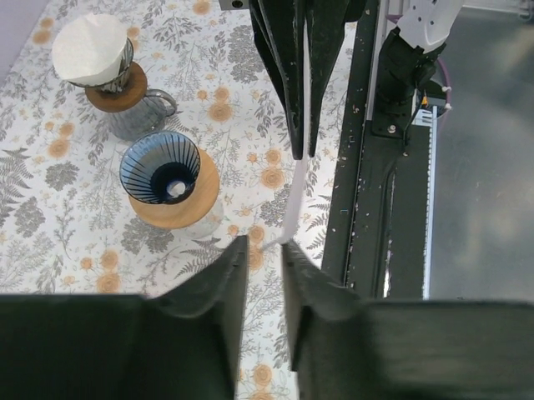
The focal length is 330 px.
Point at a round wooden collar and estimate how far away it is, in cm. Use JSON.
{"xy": [106, 102], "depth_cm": 51.8}
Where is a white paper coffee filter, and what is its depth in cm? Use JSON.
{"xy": [88, 47], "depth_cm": 46.0}
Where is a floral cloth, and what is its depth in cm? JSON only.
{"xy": [73, 237], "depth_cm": 55.8}
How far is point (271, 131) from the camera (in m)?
0.614
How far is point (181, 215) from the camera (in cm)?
41.2
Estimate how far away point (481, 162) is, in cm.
57.8
